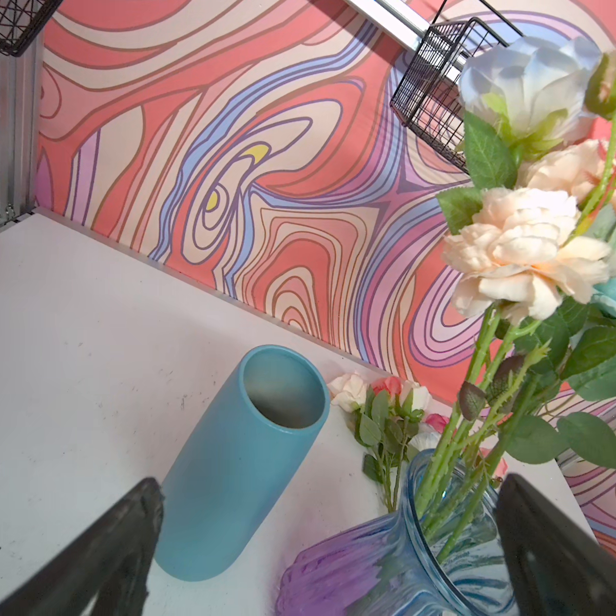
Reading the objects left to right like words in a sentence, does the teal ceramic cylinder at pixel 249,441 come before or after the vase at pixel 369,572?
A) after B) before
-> B
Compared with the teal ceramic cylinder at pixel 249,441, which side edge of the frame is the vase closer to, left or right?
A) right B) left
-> A
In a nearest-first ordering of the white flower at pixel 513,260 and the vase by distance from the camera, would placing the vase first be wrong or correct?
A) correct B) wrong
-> B
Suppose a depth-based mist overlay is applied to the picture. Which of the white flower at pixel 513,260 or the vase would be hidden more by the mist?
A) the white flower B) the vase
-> B
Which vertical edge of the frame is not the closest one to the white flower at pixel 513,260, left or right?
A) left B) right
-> A
